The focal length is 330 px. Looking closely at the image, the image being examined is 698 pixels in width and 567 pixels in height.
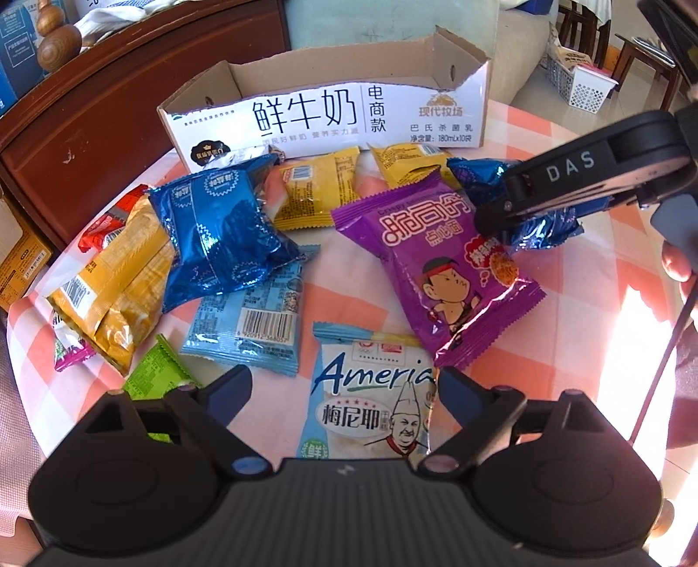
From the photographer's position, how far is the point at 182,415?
0.075m

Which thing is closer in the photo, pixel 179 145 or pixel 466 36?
pixel 179 145

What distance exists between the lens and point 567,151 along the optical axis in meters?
0.089

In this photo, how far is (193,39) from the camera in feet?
0.887

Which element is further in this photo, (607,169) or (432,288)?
(432,288)

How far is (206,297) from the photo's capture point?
18.0cm

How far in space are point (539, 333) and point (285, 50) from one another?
1.711 feet

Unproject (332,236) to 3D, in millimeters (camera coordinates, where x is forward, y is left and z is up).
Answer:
(217, 9, 38)

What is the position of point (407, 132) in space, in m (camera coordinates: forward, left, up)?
(0.244, -0.052, 0.134)

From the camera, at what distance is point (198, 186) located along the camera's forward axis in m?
0.154

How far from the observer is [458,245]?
0.567ft

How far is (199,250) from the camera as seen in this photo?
15.5 centimetres

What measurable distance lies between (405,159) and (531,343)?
0.160m

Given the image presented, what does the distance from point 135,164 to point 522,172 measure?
1.266ft

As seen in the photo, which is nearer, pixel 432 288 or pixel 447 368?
pixel 447 368

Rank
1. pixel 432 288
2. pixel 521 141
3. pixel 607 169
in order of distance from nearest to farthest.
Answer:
pixel 607 169, pixel 432 288, pixel 521 141

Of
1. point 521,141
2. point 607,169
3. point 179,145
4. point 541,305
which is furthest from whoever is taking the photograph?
point 521,141

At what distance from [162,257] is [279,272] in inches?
3.08

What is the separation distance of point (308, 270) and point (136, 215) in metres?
0.123

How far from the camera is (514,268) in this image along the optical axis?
6.77 inches

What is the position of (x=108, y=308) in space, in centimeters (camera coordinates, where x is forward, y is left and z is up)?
(15.6, 14.1, -0.9)

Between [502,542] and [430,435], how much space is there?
11.3 centimetres

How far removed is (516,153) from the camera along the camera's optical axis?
0.264m
